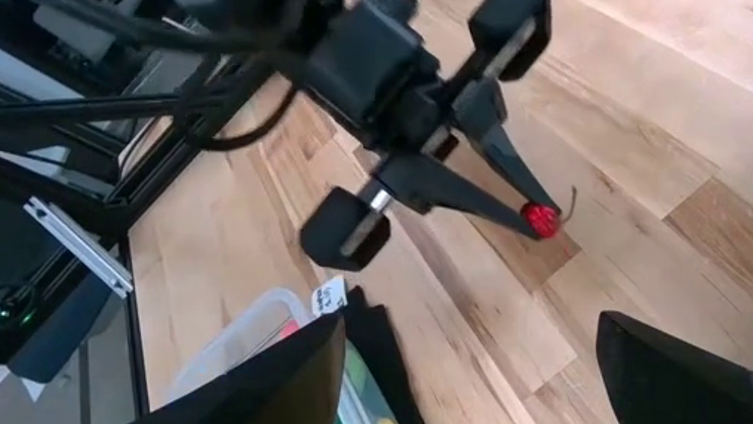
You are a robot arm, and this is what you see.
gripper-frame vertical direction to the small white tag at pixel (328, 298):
Down.
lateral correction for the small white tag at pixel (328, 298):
Left 9.5 cm.
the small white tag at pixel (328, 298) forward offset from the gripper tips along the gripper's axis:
25.2 cm.
